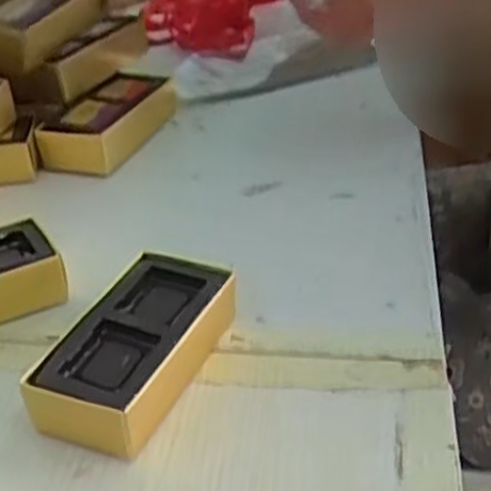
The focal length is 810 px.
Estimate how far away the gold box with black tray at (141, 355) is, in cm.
39.7
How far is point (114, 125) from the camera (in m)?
0.605
